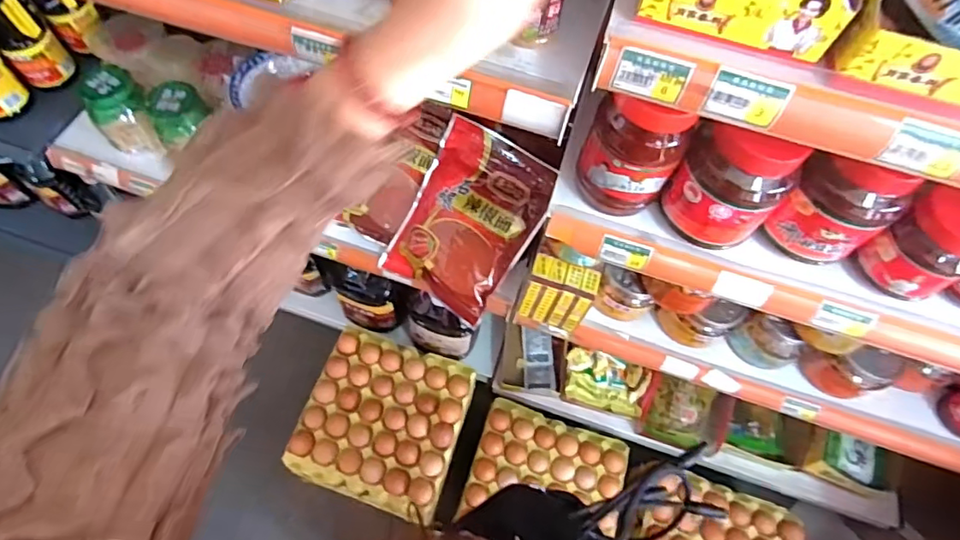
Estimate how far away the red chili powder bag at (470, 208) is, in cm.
84.0
